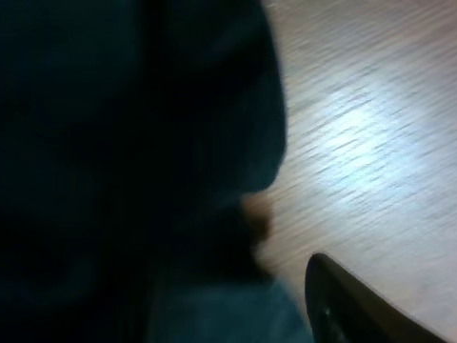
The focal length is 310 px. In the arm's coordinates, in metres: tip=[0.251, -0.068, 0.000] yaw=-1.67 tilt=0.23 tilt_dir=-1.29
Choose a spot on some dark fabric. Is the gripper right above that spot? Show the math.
Dark fabric: at (108, 117)
Going straight down, the gripper lands at: (224, 262)
Error right in the image ≈ -0.030 m
Error up in the image ≈ 0.051 m
Image right, in the arm's axes = (cos(yaw), sin(yaw)) = (cos(-1.67), sin(-1.67)) = (-0.099, -0.995)
Image up, in the arm's axes = (-sin(yaw), cos(yaw)) = (0.995, -0.099)
Move = error right × image right + error up × image up = -0.030 × (-0.099, -0.995) + 0.051 × (0.995, -0.099) = (0.054, 0.025) m
Goal = tip + move = (0.251, -0.068) + (0.054, 0.025) = (0.305, -0.043) m
Distance to move = √(0.054² + 0.025²) = 0.060 m
Lined up (within 0.02 m)? 0.060 ≥ 0.02, so no
